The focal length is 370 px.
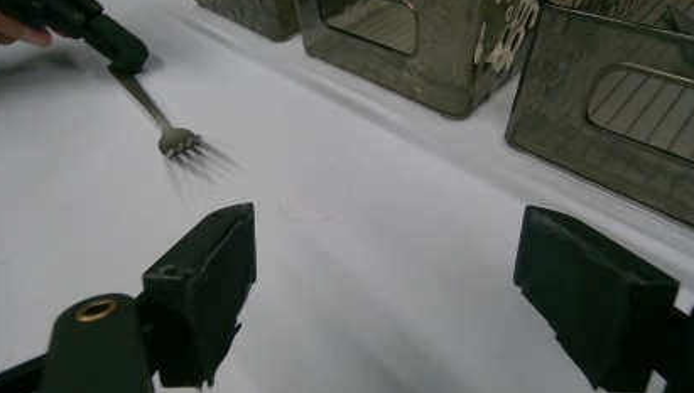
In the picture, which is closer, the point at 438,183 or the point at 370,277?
the point at 370,277

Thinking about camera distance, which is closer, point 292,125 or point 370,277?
point 370,277

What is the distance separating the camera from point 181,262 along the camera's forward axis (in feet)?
0.22

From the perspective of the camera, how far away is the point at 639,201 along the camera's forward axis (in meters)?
0.17

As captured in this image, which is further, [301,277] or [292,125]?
[292,125]

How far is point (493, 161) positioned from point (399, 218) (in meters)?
0.06

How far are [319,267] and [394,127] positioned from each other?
10.2 cm

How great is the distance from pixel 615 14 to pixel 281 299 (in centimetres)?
30.4

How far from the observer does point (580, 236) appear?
0.08 m

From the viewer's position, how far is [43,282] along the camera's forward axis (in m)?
0.18

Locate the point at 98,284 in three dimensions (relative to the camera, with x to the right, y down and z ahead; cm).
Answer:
(-11.8, 4.2, 17.4)

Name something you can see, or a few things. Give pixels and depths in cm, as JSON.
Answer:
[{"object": "fork tines", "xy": [178, 142], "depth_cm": 23.6}]

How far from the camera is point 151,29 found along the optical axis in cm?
36.0

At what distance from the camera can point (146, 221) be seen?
0.20 m

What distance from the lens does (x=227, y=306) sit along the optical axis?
79 mm

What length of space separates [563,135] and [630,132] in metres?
0.05

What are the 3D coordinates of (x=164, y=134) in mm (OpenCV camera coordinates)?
(-121, -42, 244)

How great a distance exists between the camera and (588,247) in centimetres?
7.4
